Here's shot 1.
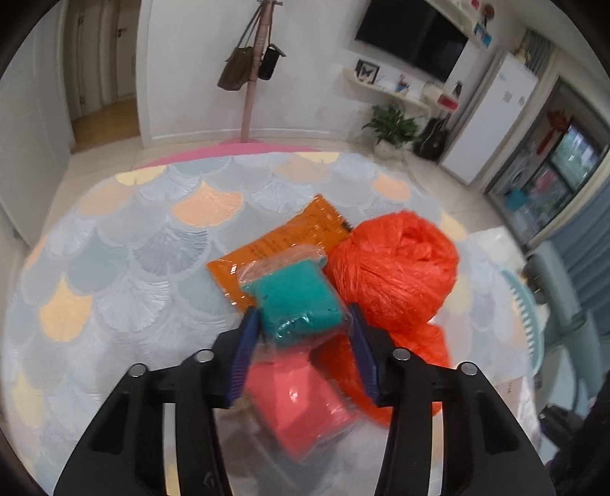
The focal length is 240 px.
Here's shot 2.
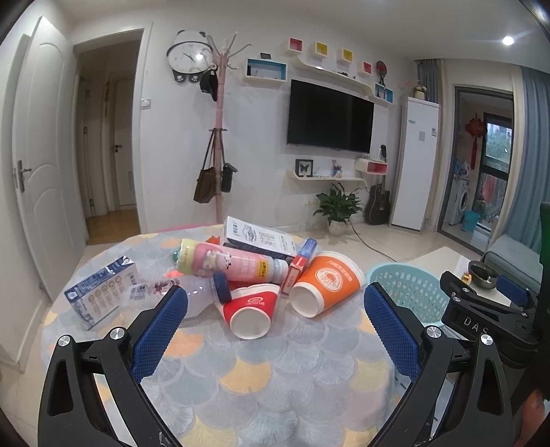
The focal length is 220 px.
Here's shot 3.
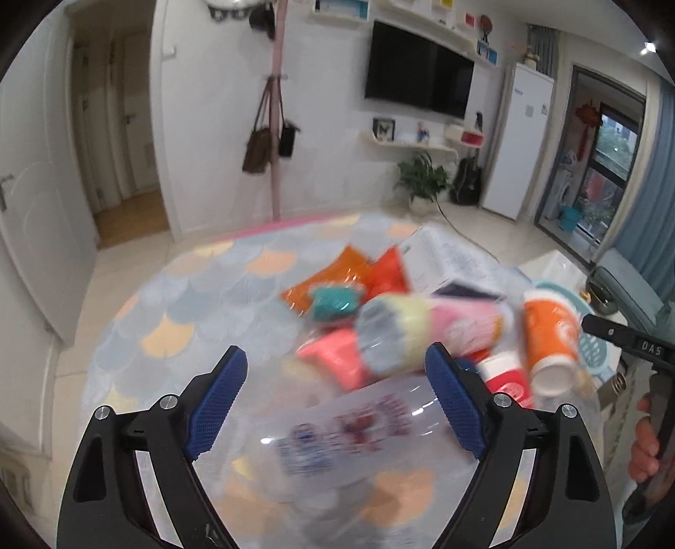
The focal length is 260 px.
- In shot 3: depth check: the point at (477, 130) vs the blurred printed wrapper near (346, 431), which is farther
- the point at (477, 130)
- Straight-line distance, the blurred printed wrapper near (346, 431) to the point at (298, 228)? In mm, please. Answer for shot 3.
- 287 mm or so.
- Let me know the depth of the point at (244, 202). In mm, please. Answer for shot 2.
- Its depth is about 2009 mm.
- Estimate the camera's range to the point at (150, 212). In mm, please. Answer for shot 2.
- Roughly 1699 mm from the viewpoint.
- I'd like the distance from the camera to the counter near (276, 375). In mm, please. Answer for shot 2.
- Roughly 203 mm from the viewpoint.
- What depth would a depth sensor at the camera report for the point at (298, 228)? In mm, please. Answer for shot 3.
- Its depth is about 363 mm.
